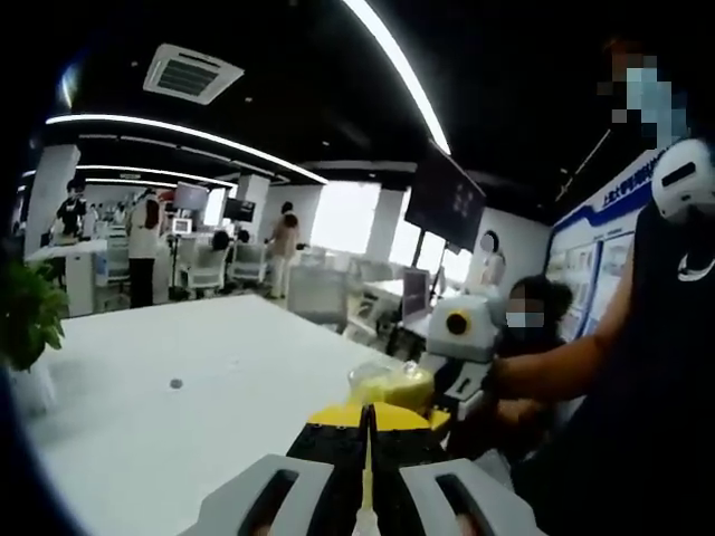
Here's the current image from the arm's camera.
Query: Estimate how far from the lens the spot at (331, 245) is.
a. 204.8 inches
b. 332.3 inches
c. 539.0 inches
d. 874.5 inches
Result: a
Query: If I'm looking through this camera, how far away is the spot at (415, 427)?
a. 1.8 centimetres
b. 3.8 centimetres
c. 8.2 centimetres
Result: c
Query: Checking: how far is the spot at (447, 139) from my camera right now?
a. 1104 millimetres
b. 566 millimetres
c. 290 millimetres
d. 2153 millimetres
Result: d
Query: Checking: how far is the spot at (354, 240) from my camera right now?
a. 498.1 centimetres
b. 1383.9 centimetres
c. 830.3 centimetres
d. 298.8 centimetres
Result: a
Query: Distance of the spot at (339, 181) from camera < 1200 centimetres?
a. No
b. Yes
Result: b
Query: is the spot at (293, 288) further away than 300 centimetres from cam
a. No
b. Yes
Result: a
